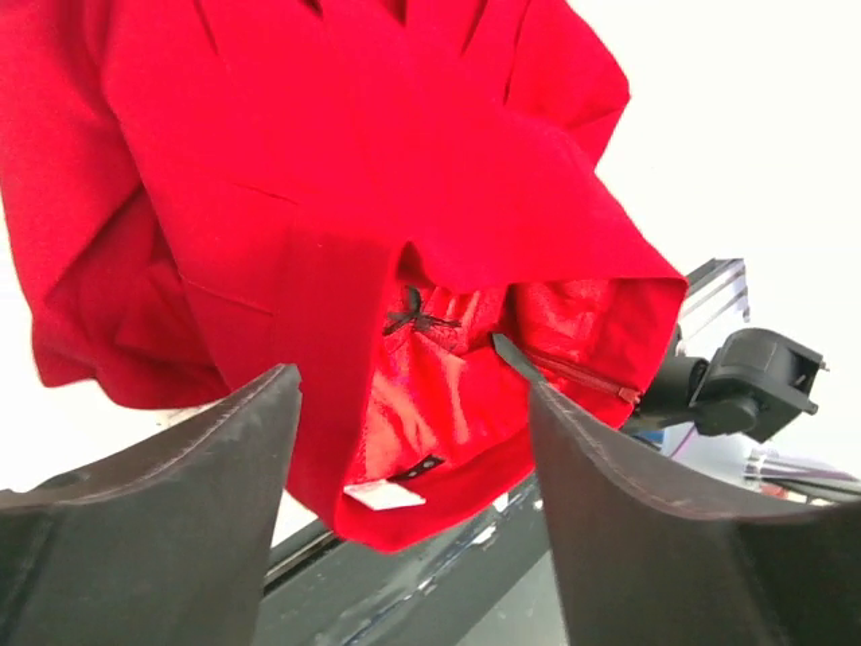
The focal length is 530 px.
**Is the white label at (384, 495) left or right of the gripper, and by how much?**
1.6cm to the left

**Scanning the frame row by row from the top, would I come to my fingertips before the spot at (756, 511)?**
yes

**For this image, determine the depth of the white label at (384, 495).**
23.6cm

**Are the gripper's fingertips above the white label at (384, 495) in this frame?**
yes

